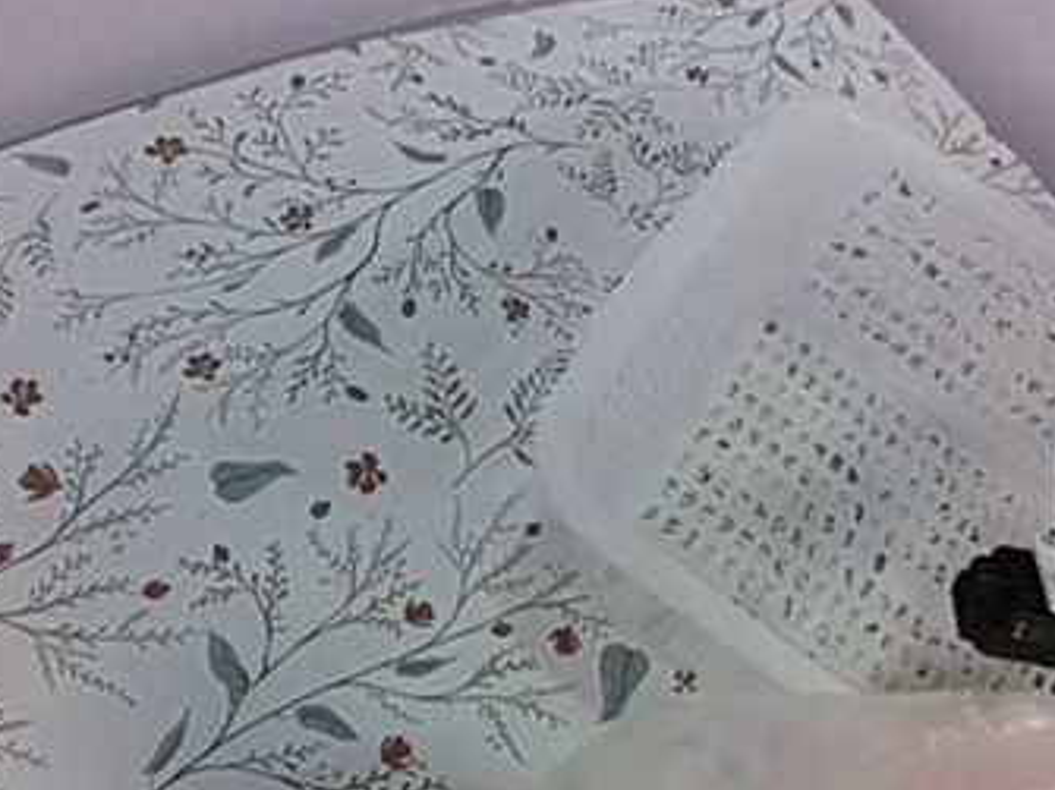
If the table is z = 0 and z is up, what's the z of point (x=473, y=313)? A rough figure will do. It's 0.00 meters up.
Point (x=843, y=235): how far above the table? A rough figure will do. It's 0.05 meters up.
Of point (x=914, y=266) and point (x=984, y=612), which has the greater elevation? It's point (x=984, y=612).
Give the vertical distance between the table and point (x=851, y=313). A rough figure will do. It's 0.02 meters up.
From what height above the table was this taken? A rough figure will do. The camera is at 0.37 meters.
